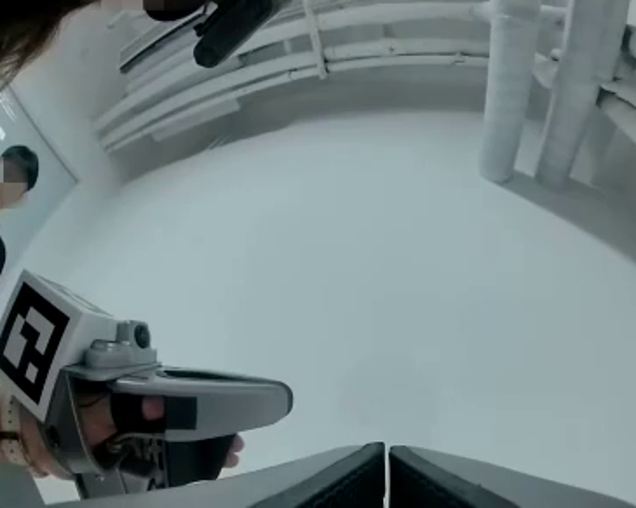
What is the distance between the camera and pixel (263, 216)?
Looks like 0.939 m.

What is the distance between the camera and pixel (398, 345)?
Looks like 0.481 m.

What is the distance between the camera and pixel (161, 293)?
Looks like 0.852 m.

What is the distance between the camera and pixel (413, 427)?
Looks like 0.365 m.

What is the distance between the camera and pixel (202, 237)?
Looks like 0.986 m.

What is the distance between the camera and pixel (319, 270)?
Looks like 0.684 m.

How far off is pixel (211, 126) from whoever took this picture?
Its depth is about 2.083 m.

